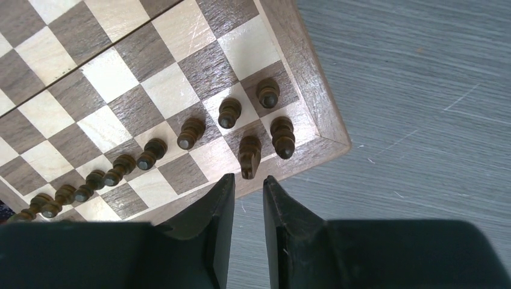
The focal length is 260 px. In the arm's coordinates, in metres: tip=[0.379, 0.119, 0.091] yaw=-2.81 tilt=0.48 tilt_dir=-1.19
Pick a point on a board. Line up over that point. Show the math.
Board: at (194, 58)
Spot straight below the gripper: (248, 163)
Gap right in the picture ≈ -0.036 m
Gap up in the picture ≈ 0.063 m
Picture right, in the arm's axes = (cos(yaw), sin(yaw)) = (cos(-2.81), sin(-2.81)) = (-0.946, -0.326)
Picture up, in the arm's axes = (-sin(yaw), cos(yaw)) = (0.326, -0.946)
Move = gap right × picture right + gap up × picture up = -0.036 × (-0.946, -0.326) + 0.063 × (0.326, -0.946) = (0.055, -0.048) m
New position = tip + move = (0.379, 0.119) + (0.055, -0.048) = (0.434, 0.071) m
Distance to move = √(0.055² + (-0.048)²) = 0.073 m
Lined up to begin with (within 0.02 m)? 0.073 ≥ 0.02, so no
